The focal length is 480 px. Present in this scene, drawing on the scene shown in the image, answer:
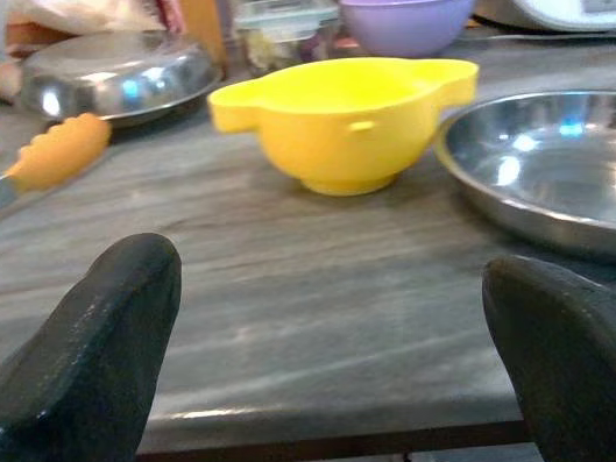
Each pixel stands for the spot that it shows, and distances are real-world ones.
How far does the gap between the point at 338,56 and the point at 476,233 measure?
338 mm

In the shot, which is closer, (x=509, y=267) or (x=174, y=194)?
(x=509, y=267)

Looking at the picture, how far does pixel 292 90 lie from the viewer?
29.7cm

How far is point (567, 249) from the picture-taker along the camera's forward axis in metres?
0.188

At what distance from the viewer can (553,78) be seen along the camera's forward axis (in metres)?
0.413

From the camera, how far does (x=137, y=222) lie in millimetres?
271

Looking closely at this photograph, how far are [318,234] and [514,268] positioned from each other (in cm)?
15.4

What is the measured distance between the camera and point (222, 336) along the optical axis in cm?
18.9

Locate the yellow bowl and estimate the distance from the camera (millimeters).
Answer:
(347, 119), 219 millimeters

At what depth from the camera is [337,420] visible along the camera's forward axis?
0.158 m

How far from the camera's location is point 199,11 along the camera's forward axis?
0.476 metres

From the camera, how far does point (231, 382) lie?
0.171 meters

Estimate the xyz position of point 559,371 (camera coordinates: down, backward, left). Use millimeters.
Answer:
(22, -74, -40)

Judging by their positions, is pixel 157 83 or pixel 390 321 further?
pixel 157 83

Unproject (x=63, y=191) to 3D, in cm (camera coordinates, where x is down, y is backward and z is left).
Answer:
(-2.7, -31.7, 16.5)

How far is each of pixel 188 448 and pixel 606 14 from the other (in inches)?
21.31

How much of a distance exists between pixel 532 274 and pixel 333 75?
0.244 m

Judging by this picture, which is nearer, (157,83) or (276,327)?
(276,327)
